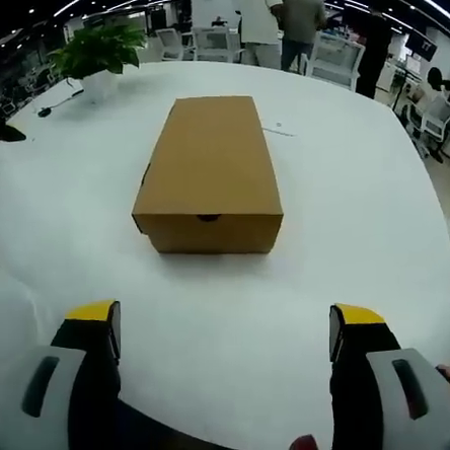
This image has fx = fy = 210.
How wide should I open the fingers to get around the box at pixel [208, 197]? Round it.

It's about 15 cm across.

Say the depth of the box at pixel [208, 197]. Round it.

22 cm.

